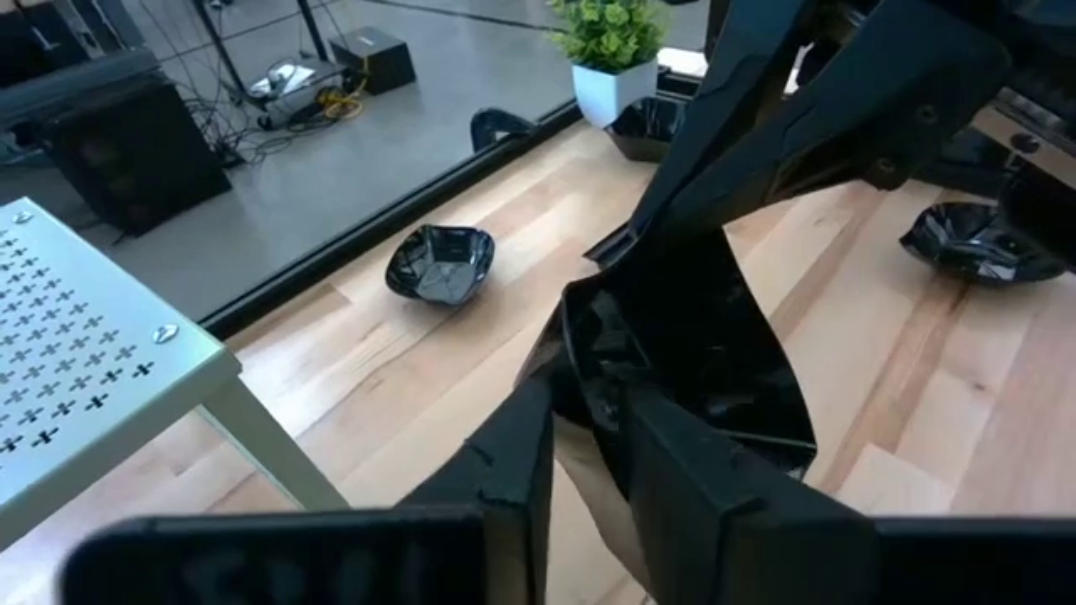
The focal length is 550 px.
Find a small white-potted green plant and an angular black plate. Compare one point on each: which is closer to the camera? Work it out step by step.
Small white-potted green plant: at (611, 39), depth ≈ 51.1 cm
Angular black plate: at (443, 259), depth ≈ 44.6 cm
Depths: 44.6 < 51.1
Answer: angular black plate
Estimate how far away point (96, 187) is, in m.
2.163
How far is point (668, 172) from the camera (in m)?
0.140
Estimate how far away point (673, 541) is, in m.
0.073
